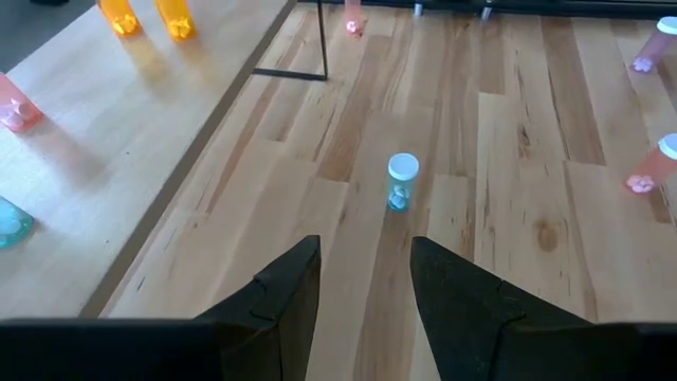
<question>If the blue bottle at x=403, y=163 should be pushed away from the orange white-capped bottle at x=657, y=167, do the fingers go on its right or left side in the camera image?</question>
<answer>Right</answer>
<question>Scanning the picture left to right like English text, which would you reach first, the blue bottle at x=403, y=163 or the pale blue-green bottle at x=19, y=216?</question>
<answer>The pale blue-green bottle</answer>
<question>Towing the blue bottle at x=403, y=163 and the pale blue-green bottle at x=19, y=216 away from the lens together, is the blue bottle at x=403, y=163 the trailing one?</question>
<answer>No</answer>
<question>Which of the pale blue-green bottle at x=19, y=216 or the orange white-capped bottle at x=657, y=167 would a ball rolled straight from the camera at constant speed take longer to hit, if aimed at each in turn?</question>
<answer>The orange white-capped bottle</answer>
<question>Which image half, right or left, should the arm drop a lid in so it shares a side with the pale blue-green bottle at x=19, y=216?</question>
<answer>Left</answer>
